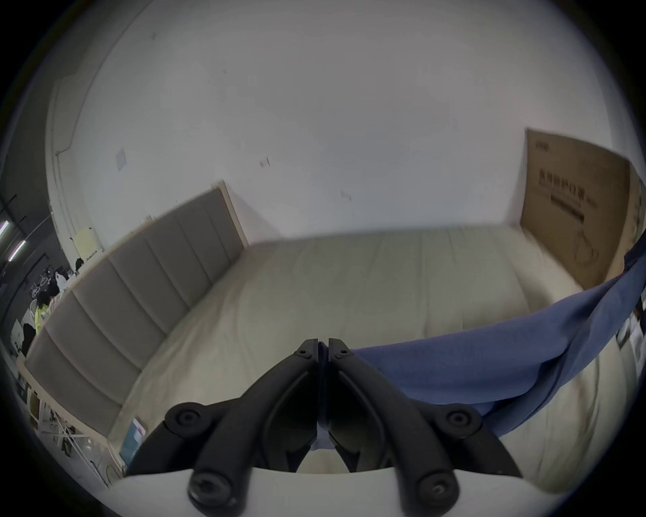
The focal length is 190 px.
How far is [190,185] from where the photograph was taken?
0.899 metres

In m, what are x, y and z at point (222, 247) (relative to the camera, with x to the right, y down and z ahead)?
(-0.475, -0.053, 0.822)

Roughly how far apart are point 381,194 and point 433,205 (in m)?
0.238

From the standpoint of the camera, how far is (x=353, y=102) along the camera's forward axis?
1.864 feet

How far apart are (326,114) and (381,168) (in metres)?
0.309

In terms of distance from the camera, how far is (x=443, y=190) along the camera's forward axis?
675 millimetres

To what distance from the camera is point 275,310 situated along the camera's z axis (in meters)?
0.524

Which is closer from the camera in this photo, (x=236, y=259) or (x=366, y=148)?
(x=366, y=148)

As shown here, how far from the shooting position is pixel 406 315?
414mm

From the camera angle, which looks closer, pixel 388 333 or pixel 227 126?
pixel 388 333

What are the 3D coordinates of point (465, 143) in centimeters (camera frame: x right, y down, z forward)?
(57.7, -47.0, 54.0)

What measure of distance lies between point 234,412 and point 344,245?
742mm

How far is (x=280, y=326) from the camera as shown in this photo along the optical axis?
0.467 metres

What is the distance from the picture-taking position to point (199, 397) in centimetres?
30.2

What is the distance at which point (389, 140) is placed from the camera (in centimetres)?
62.5

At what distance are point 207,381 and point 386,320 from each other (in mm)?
457

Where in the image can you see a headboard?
(139, 273)

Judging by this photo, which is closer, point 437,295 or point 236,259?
point 437,295
